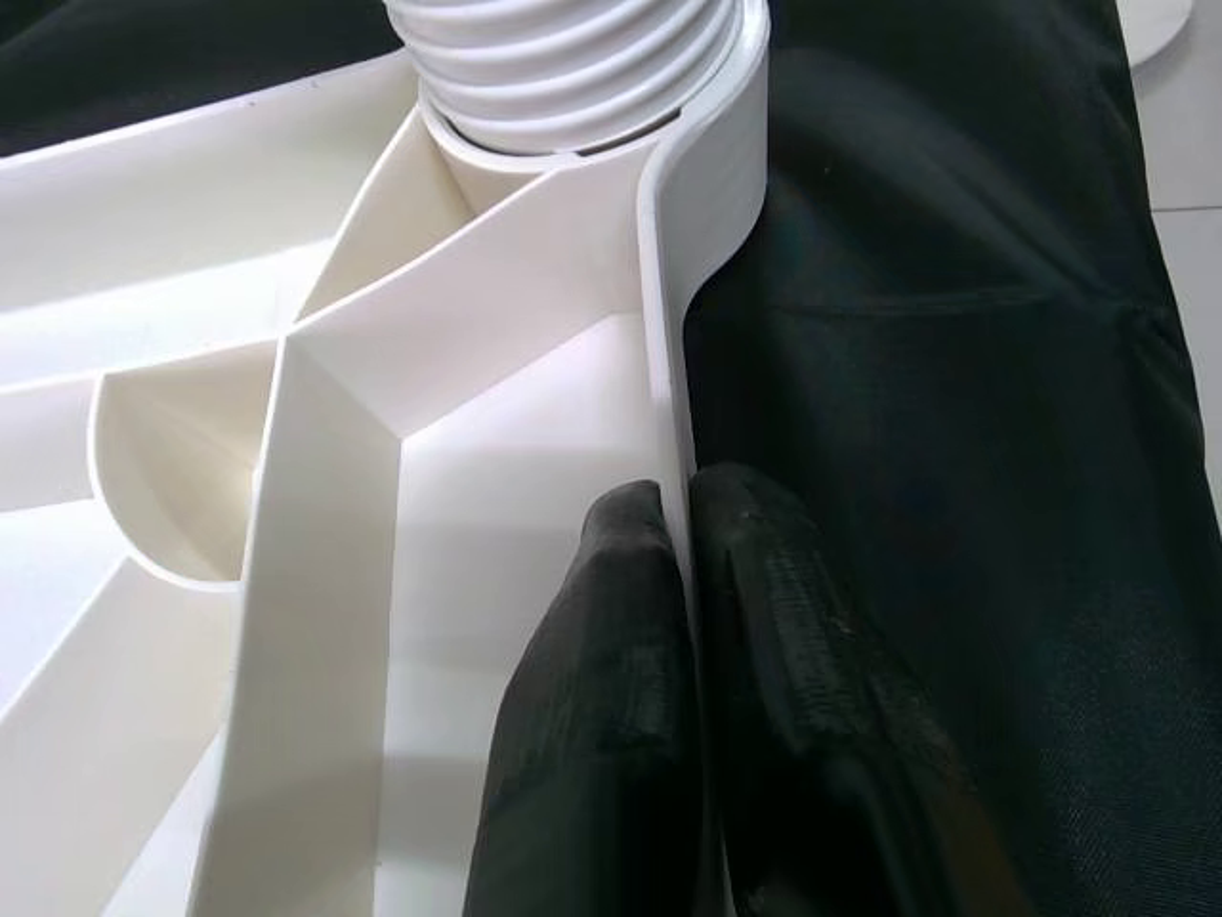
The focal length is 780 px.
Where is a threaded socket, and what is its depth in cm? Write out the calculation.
Pixel: (575, 79)
Opposite edges: (421, 79), (705, 79)
Size in the image = 705 − 421 = 284 px
Physical size ≈ 4.3 cm
Depth = focal length × physical size ÷ size in the image = 780 × 4.3 ÷ 284 = 11.8 cm
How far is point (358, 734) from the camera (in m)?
0.123
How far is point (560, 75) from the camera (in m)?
0.109
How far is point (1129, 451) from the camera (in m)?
0.113
